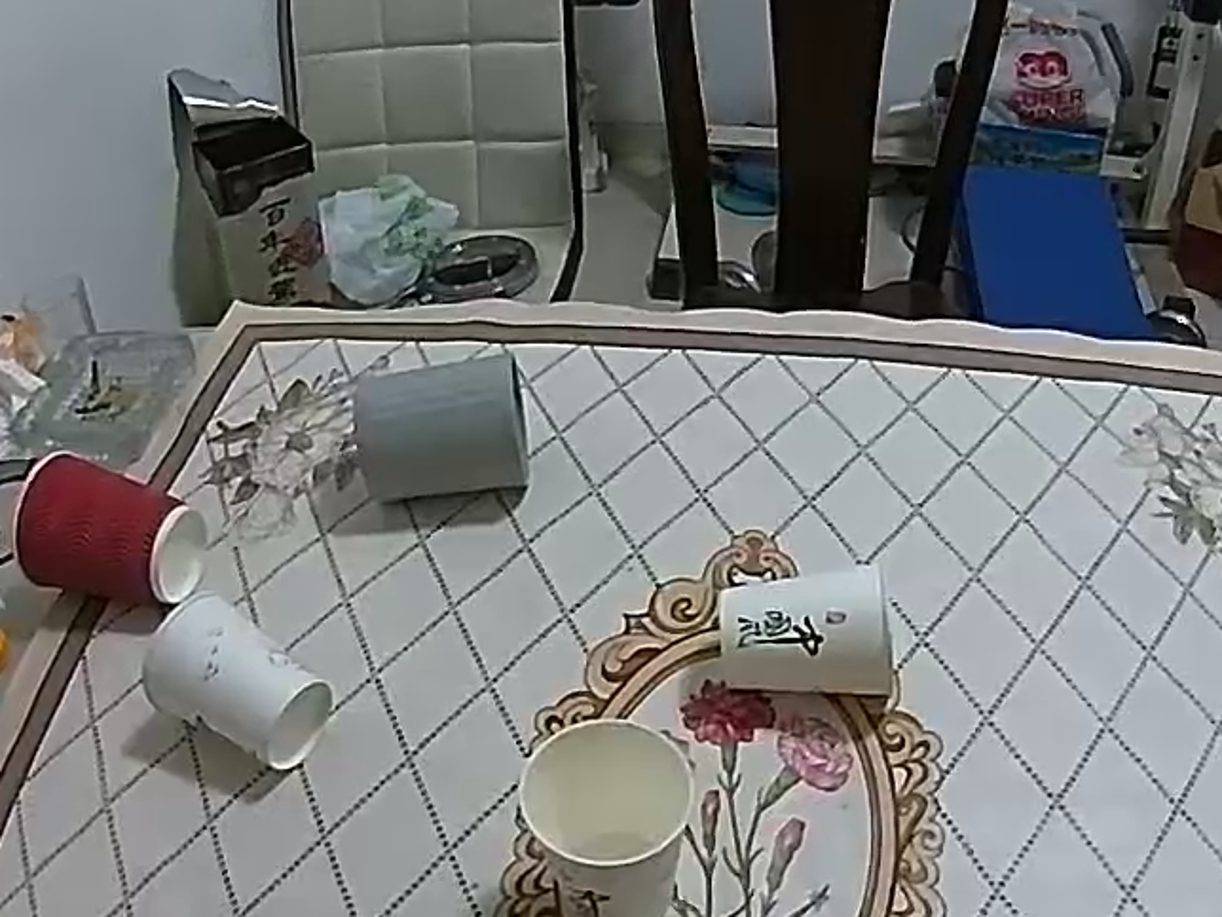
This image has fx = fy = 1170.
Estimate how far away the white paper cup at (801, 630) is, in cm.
60.5
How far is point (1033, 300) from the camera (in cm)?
181.2
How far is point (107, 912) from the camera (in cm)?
52.1
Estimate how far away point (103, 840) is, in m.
0.550
